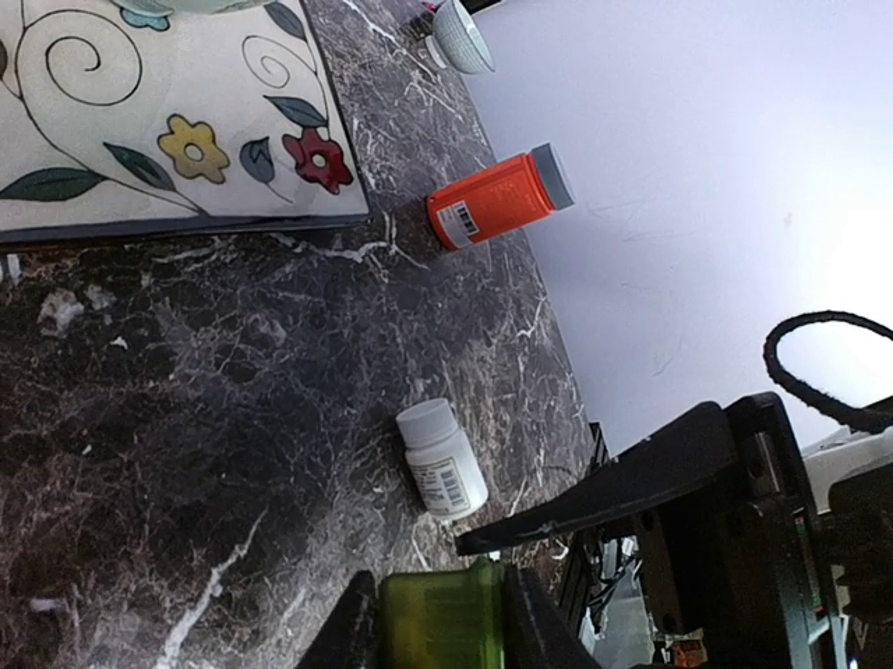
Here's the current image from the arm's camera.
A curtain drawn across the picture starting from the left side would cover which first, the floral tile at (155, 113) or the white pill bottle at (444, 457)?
the floral tile
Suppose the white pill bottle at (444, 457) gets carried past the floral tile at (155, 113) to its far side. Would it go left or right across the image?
left
